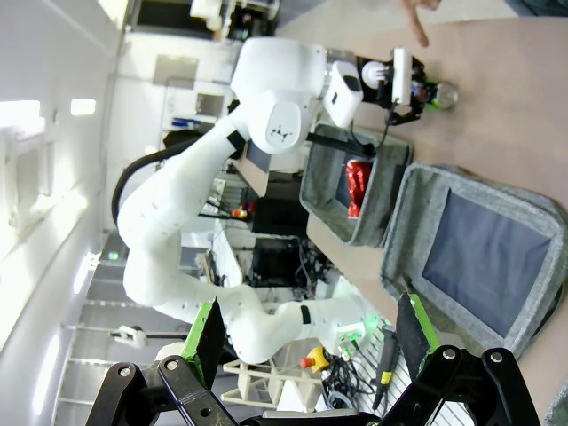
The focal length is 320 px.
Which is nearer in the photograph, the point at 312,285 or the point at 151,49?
the point at 312,285

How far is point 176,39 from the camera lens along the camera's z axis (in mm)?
4841

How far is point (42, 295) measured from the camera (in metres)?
2.561

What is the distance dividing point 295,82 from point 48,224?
342.2 centimetres

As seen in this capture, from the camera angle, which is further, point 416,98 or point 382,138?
point 382,138

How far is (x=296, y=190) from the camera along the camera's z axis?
2.056 metres

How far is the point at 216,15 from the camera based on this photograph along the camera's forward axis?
4.352 m

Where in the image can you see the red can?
[358, 188]

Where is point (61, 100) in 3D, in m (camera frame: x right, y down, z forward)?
(-2.490, -1.359, 2.898)

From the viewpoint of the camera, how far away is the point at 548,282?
0.260m

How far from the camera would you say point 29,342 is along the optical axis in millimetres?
2147

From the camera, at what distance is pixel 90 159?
4196 mm

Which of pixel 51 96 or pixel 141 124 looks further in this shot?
pixel 141 124

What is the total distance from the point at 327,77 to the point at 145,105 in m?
5.461

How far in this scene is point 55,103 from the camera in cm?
274.0

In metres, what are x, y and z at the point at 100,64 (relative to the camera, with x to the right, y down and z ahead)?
(-2.791, -2.407, 4.048)

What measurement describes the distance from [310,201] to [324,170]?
0.090m

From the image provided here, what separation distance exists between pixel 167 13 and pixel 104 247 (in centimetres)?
418.1
